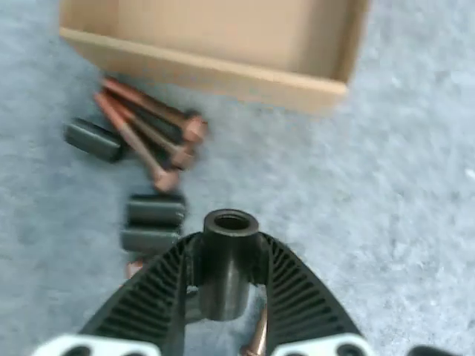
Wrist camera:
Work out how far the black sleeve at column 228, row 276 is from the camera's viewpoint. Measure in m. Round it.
The depth is 0.12 metres.
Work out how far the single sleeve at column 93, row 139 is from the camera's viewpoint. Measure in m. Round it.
The depth is 0.21 metres.
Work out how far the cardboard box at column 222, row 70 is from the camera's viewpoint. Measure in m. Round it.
The depth is 0.17 metres.
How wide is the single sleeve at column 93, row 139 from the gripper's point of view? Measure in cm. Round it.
Around 2 centimetres, I'd say.
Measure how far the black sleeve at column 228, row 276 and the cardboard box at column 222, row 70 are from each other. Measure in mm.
Looks like 102 millimetres.
